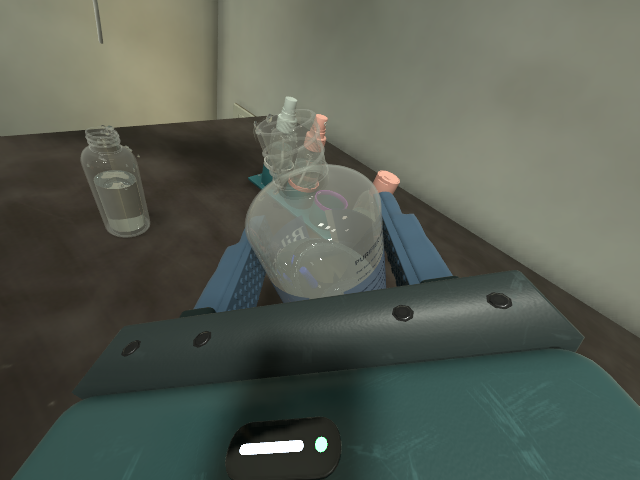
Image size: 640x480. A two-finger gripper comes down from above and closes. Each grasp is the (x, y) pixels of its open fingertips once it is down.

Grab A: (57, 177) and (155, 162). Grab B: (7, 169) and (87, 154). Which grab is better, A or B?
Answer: A

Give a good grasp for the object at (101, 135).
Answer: [[63, 170], [151, 165]]

